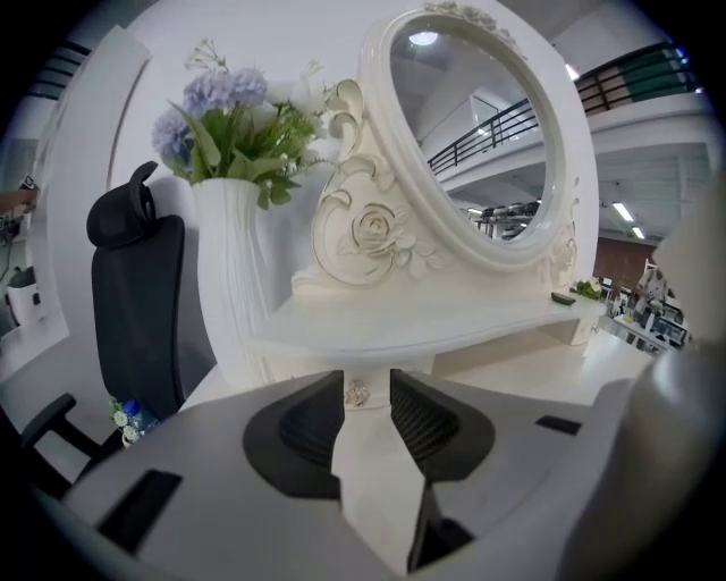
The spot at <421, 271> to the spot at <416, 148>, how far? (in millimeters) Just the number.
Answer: 181
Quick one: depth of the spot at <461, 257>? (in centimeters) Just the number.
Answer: 25.2
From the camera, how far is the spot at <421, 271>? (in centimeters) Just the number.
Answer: 25.8
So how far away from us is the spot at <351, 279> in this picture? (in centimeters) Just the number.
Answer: 24.6
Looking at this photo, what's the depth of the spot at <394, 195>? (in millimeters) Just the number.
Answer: 219
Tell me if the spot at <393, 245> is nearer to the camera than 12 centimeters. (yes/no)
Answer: no
